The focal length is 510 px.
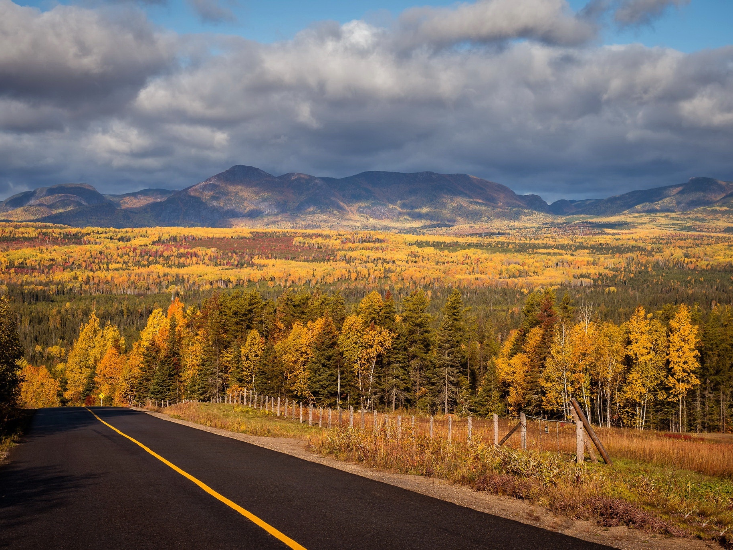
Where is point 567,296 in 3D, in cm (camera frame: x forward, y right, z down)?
(6767, 2633, 287)

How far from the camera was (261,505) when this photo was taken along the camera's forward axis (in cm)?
953

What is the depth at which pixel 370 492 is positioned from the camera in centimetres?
1122

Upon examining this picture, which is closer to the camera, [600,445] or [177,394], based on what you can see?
[600,445]

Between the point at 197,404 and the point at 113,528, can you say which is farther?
the point at 197,404

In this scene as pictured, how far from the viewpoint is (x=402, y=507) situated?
32.0 feet

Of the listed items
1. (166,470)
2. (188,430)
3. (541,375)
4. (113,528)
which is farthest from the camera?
(541,375)

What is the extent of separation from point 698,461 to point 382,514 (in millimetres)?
17697

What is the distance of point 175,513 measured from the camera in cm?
898

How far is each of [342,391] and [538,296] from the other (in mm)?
31289

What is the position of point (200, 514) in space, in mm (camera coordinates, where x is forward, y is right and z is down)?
(8892, -2915, 4194)

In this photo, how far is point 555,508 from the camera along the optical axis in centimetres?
1017

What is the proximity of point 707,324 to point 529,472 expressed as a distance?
73.0 meters

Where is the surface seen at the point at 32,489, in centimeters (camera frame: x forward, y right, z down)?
(1116, -739, 475)

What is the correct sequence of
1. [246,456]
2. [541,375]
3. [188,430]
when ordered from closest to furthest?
[246,456] → [188,430] → [541,375]

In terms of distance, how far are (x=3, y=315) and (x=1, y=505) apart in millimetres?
18828

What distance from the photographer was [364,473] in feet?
46.9

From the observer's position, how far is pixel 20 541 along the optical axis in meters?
7.33

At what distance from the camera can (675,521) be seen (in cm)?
936

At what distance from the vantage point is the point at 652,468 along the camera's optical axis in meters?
19.5

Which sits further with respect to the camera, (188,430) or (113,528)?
(188,430)

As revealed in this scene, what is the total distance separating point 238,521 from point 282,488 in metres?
2.95

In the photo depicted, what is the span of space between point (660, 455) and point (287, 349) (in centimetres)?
4555
